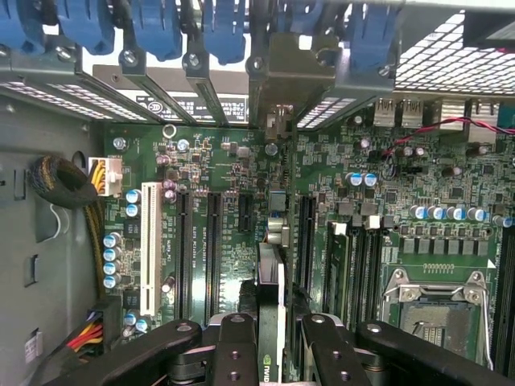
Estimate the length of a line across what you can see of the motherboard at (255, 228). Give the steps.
Physical size ≈ 27.4 cm
Endpoints: (106, 217), (502, 247)
Size in the image = √((502 − 106)² + (247 − 217)²) = 397 px
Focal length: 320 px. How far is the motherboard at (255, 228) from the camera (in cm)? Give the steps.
Depth = focal length × physical size / size in the image = 320 × 27.4 / 397 = 22.1 cm
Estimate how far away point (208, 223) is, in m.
0.213
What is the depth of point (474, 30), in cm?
8.2
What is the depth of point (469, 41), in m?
0.085
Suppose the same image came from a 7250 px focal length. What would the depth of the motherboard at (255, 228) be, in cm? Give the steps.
Depth = focal length × physical size / size in the image = 7250 × 27.4 / 397 = 500.4 cm
